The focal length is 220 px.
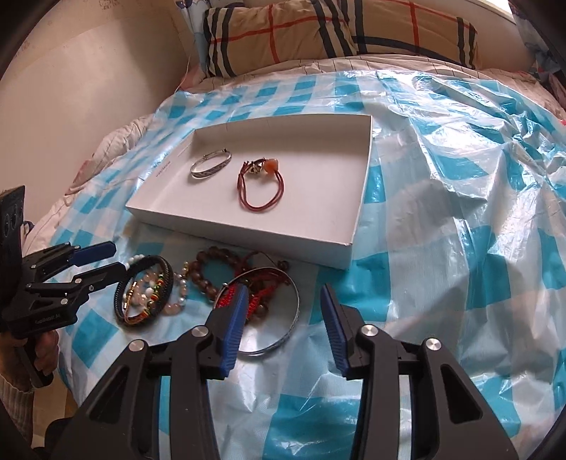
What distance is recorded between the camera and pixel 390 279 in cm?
13.5

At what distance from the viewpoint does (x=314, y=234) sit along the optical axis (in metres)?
0.184

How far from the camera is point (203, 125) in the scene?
18.40 inches

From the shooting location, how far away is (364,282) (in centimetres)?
14.6

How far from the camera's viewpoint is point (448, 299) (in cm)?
9.7

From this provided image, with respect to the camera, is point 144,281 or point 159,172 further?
point 159,172

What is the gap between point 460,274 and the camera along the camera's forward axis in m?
0.098

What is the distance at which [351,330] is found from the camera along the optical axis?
80 mm

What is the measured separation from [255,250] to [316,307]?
0.071 meters

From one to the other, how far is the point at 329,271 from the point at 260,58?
35.27 inches

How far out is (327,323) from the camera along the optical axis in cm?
9.6

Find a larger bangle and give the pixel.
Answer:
(272,315)

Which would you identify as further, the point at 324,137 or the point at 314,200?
the point at 324,137

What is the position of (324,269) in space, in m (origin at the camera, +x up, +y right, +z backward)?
(-0.024, 0.031, -0.164)

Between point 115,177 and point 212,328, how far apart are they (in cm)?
53.2

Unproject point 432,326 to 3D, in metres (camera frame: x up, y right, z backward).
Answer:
(-0.053, 0.087, -0.099)

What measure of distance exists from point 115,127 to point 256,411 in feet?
3.475

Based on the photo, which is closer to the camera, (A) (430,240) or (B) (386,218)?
(A) (430,240)
